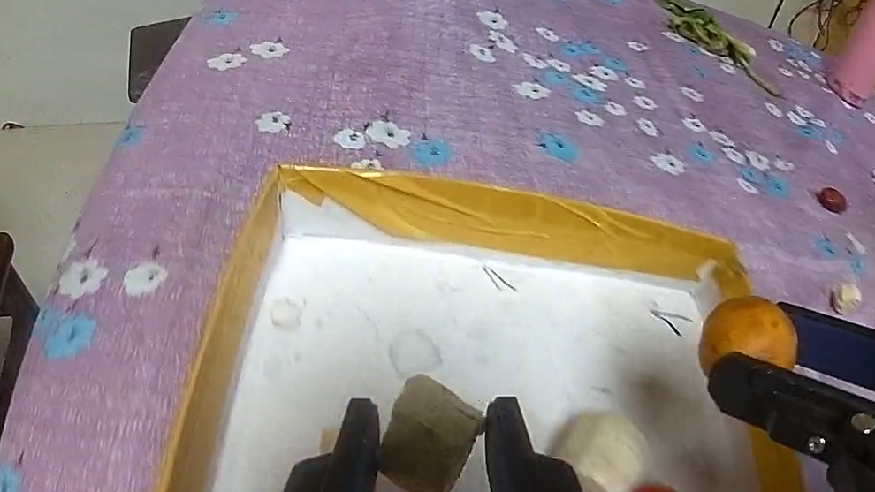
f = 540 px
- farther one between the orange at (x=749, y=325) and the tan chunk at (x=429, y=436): The orange
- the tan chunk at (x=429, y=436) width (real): 2 cm
